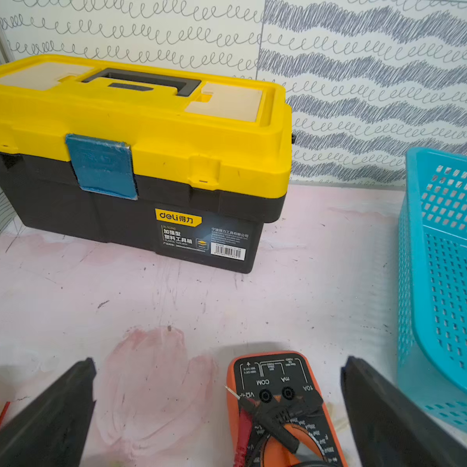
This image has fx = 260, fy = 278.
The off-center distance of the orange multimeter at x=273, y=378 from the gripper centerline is 45 mm to the right.
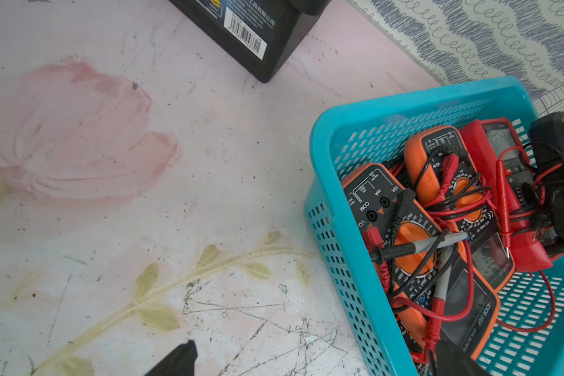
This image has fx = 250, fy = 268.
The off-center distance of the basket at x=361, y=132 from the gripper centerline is 36 mm to the right.
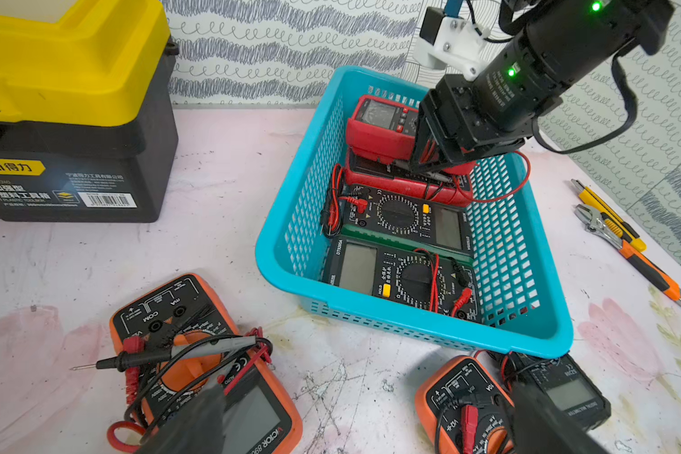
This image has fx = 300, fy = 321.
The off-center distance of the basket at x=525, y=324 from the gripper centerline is 145 mm to the right.
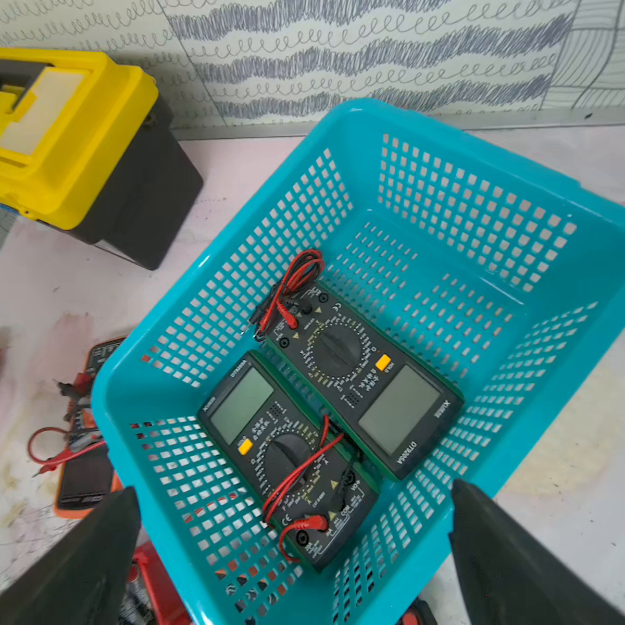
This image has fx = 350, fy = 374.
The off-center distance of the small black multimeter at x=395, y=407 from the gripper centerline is 87 mm to the right.
